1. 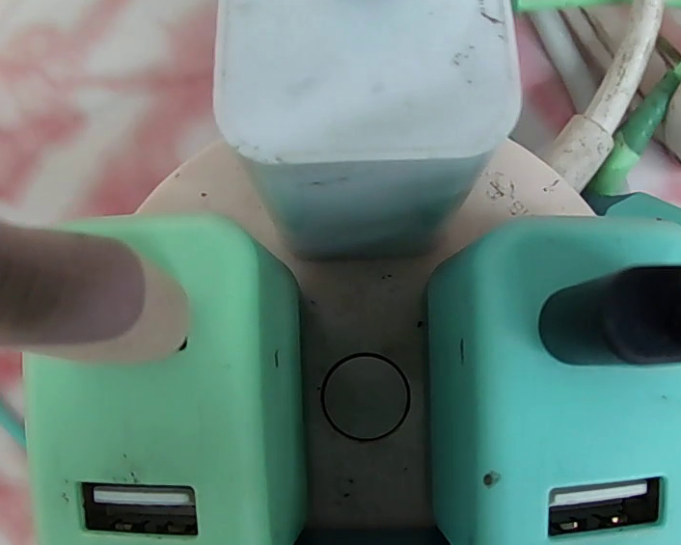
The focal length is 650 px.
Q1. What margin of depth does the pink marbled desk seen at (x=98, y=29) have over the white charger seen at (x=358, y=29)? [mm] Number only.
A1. 84

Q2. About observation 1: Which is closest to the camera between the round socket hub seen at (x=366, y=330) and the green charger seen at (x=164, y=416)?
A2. green charger

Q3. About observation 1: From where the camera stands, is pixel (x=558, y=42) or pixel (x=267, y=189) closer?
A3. pixel (x=267, y=189)

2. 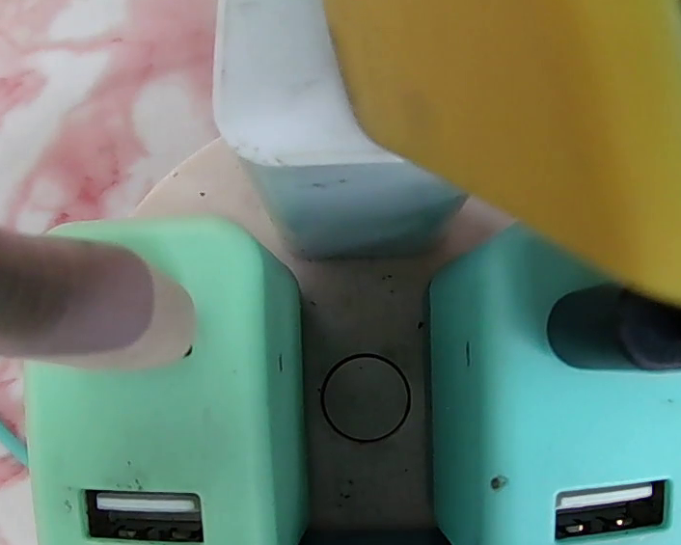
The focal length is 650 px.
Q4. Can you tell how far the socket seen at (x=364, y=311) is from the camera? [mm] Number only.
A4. 100

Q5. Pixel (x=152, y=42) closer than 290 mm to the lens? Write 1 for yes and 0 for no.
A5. 1

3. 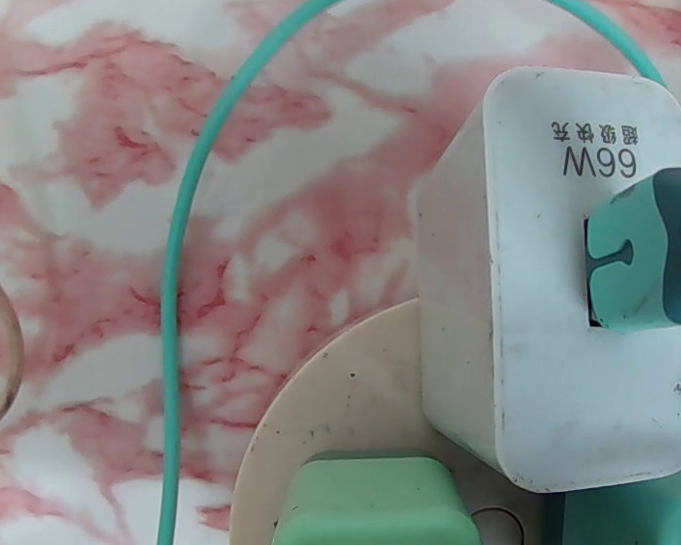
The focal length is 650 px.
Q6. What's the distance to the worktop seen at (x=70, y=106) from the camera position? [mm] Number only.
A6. 148

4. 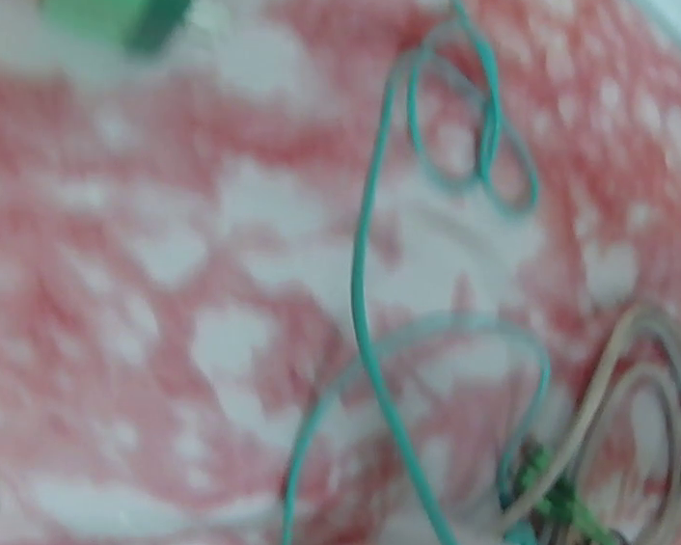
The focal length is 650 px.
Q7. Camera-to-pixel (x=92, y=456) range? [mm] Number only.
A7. 199

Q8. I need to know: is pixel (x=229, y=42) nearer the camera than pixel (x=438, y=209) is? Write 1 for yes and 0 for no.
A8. 1

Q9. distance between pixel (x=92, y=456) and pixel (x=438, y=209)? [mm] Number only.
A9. 168

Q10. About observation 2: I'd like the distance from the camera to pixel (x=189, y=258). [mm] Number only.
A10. 59

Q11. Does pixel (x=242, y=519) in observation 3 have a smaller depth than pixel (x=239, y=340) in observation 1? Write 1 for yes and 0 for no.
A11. 0

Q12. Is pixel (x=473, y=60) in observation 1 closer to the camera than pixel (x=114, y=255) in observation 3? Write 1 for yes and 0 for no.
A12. 1

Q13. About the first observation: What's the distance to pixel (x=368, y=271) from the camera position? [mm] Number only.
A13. 102

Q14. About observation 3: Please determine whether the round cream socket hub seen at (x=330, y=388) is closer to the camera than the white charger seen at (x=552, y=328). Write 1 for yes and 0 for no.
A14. 0

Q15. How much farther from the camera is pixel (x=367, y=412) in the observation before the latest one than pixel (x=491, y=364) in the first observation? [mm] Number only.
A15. 44

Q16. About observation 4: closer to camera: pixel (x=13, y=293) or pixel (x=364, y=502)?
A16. pixel (x=13, y=293)

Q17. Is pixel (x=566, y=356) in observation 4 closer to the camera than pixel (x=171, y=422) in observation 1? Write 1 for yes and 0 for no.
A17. 0

